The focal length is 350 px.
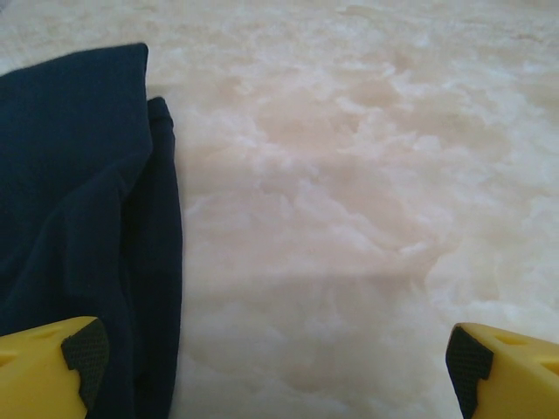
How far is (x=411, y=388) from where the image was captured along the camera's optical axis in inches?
5.31

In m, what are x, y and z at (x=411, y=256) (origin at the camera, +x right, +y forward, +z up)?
(0.069, 0.172, -0.022)

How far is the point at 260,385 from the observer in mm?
136

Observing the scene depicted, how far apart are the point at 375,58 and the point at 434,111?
80 mm

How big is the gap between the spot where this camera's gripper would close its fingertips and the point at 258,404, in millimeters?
56

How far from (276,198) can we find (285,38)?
0.189m

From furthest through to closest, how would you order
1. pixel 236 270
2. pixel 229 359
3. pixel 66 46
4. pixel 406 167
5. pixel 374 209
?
pixel 66 46
pixel 406 167
pixel 374 209
pixel 236 270
pixel 229 359

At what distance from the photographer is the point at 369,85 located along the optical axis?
10.43 inches

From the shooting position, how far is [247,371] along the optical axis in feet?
0.456

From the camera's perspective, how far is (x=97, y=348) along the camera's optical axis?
90 mm

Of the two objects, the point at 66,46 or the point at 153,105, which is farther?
the point at 66,46

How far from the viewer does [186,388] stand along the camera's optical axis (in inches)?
5.34

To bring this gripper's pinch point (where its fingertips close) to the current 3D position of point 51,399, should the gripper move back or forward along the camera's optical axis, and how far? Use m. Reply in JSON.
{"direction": "back", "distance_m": 0.021}

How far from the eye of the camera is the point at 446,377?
0.451 ft

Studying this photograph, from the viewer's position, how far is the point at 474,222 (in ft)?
0.607

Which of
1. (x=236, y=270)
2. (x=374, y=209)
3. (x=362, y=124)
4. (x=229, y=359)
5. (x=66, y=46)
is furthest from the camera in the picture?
(x=66, y=46)

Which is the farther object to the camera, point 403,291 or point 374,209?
point 374,209

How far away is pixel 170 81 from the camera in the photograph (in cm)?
26.8

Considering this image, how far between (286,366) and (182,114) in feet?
0.594

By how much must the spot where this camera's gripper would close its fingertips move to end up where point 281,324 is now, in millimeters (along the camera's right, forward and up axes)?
(3, 57, -15)

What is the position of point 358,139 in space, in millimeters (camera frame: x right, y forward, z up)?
(56, 226, 48)

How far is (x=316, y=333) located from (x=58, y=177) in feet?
0.466

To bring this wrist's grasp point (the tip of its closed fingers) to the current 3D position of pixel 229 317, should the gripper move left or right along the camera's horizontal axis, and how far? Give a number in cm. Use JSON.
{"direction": "left", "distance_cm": 2.1}

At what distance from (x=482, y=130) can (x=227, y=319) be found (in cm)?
20.9

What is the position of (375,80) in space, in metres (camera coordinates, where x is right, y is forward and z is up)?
(0.080, 0.268, 0.103)

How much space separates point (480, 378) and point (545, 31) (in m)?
0.376
